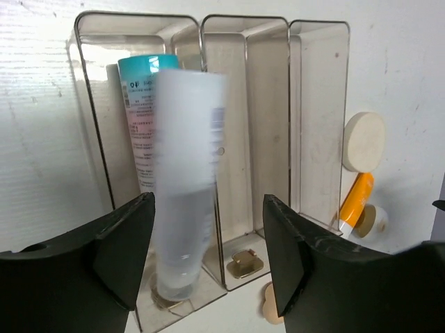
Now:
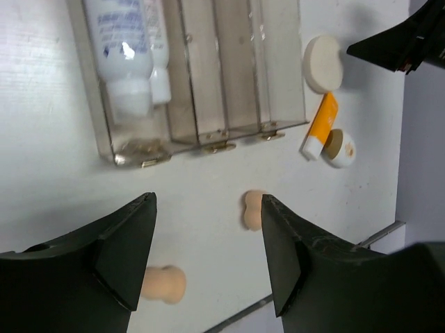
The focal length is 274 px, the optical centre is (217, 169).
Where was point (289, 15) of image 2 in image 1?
[331, 121]
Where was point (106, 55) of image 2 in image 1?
hidden
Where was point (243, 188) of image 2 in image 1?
[265, 280]
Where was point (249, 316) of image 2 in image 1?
out of view
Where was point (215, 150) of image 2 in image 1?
[239, 275]
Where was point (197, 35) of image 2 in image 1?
[228, 144]
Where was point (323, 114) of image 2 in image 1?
[357, 195]
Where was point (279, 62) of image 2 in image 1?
[315, 161]
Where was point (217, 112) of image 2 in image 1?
[243, 217]
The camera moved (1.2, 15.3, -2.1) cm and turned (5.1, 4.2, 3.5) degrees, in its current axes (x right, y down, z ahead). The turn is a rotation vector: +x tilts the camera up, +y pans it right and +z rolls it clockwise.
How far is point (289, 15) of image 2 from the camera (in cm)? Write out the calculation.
In image 1: (331, 121)
Lens distortion: small
Corrected for the turn = (331, 121) rotated by (-5.1, -4.2, -3.5) degrees = (305, 141)
Shift in y = 141 − 15 = 126 px
Pixels from centre = 141 − 169 = -28 px
Depth = (focal length × move down − pixels from centre × move ahead) ÷ shift = (274 × 15.3 − (-28) × (-2.1)) ÷ 126 = (4192.2 − 58.8) ÷ 126 = 4133.4 ÷ 126 = 32.8 cm
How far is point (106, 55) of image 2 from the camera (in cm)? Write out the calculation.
In image 1: hidden, so can't triangulate
Depth by eye ≈ 19.2 cm
